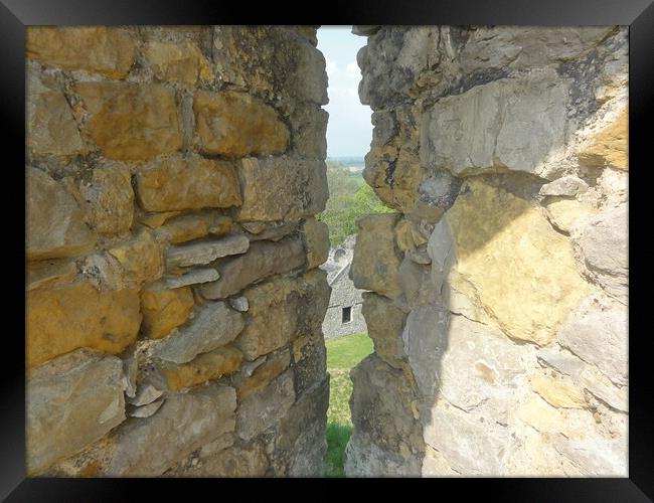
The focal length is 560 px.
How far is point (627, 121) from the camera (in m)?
0.98
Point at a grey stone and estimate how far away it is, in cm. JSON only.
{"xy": [498, 127], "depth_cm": 117.8}
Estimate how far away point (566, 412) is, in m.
1.10
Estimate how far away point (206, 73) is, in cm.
132.4
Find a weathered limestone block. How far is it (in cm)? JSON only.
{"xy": [517, 273], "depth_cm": 117.8}
